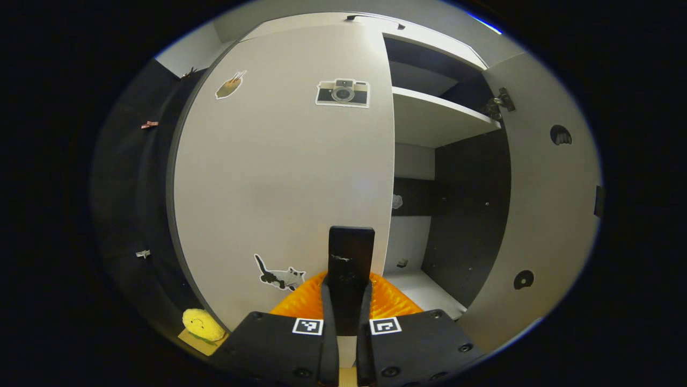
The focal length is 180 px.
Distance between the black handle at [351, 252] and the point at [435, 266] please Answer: Roughly 45.9 centimetres in a straight line.
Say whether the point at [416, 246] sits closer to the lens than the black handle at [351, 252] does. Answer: no
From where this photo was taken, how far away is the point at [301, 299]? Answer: That's 8.8 centimetres.
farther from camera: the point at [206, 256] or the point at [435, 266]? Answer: The point at [435, 266] is the farther one.
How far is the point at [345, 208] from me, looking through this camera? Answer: 13.7 centimetres.
